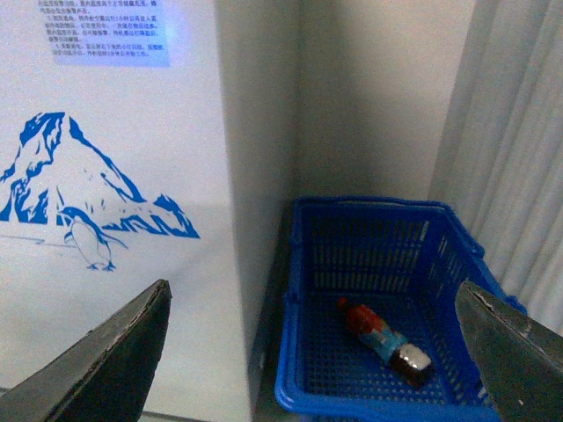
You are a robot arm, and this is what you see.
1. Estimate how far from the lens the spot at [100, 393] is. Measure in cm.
6.9 cm.
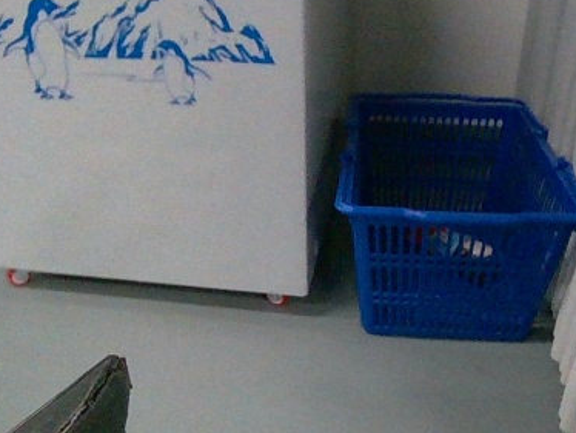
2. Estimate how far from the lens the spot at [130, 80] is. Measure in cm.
82.2 cm.
